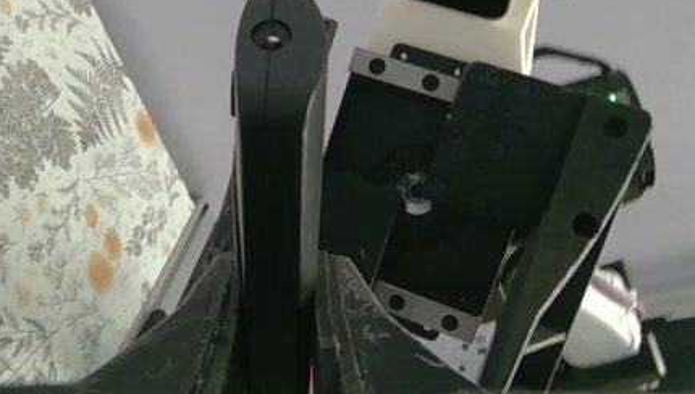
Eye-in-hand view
Relative to the camera, the spot at 123,367 sits at a depth of 83 millimetres.
From where the picture was taken, the spot at 388,178 is about 258 millimetres away.
Seen from the camera, the spot at 267,383 lies at a depth of 113 millimetres.
Looking through the camera, the spot at 681,265 is about 884 millimetres away.
The distance from the camera to the spot at 482,175 comes out to 240 millimetres.
From the lens, the spot at 553,270 is about 202 millimetres away.
The distance from the camera to the spot at 390,239 is 256 millimetres.
A straight line from the spot at 267,383 to the spot at 681,265 would be 880 millimetres long.
